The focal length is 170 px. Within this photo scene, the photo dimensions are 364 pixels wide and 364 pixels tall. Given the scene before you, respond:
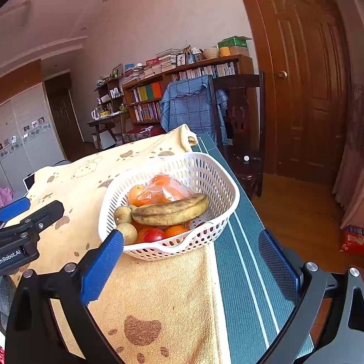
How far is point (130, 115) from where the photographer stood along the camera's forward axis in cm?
213.6

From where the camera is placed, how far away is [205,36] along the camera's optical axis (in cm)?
115.7

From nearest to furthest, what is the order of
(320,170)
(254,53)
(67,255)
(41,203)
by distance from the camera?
(67,255)
(41,203)
(254,53)
(320,170)

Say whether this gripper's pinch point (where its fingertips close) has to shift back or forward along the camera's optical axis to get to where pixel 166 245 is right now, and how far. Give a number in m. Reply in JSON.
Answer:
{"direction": "forward", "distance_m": 0.028}

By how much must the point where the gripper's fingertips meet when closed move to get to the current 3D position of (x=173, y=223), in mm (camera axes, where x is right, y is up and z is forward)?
(-16, -9, 63)

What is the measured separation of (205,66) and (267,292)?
5.047 ft

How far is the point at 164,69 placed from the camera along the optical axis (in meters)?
1.407

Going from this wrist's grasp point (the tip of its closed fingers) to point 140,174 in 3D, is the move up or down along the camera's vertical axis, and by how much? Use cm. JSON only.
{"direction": "up", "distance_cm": 5.0}

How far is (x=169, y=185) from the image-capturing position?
0.777ft

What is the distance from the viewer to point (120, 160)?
0.493 metres

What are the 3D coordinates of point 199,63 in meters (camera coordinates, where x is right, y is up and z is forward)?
(0.135, 0.989, 1.186)

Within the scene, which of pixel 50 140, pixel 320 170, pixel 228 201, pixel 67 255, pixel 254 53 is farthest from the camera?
pixel 50 140

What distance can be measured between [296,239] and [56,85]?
239.69 inches

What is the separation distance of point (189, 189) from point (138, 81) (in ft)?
6.322

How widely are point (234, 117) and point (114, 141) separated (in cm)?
270.4

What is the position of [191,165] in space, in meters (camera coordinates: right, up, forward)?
(0.015, 0.026, 0.282)

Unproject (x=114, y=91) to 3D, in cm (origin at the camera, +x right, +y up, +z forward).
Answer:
(-106.4, 140.2, 228.5)

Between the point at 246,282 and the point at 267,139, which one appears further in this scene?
the point at 267,139

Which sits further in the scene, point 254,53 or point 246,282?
point 254,53

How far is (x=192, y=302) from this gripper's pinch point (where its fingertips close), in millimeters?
91

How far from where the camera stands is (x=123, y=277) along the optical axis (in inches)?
7.40

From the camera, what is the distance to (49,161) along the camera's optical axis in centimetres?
289.1

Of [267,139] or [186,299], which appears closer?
[186,299]

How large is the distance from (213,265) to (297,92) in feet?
4.633

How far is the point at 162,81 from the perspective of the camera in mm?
1608

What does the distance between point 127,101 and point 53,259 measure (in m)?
2.225

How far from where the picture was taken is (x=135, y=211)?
0.658 ft
